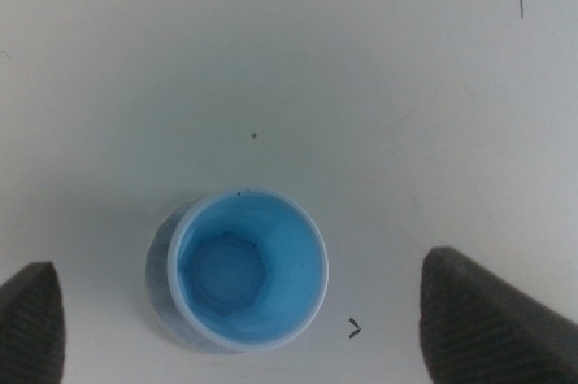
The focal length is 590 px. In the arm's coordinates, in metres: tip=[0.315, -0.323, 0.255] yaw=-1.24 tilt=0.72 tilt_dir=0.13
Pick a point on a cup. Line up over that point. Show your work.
Cup: pixel (237, 261)
Going straight down, the gripper lands at: (178, 329)
Error right in the picture ≈ 0.032 m
Error up in the picture ≈ 0.034 m
Picture right, in the arm's axes = (cos(yaw), sin(yaw)) = (cos(-1.24), sin(-1.24)) = (0.325, -0.946)
Picture up, in the arm's axes = (-sin(yaw), cos(yaw)) = (0.946, 0.325)
Move = error right · picture right + error up · picture up = 0.032 · (0.325, -0.946) + 0.034 · (0.946, 0.325) = (0.043, -0.019) m
Target = tip + move = (0.315, -0.323) + (0.043, -0.019) = (0.358, -0.342) m
Distance to move = √(0.043² + (-0.019)²) = 0.047 m
Lined up already (within 0.02 m)? 0.047 ≥ 0.02, so no
